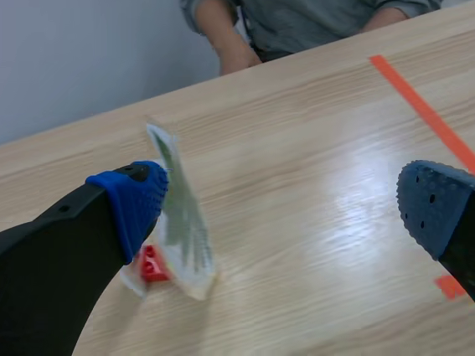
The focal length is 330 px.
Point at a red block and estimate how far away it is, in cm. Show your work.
Location: (154, 271)
Edge pixels: (155, 247), (155, 281)
Size in pixels = 281 - 247 = 34 px
Real size ~ 3.3 cm
Distance = focal length * real size / size in pixels = 330 * 3.3 / 34 = 32.0 cm
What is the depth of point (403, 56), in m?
0.471
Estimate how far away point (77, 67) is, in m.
0.730
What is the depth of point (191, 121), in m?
0.456
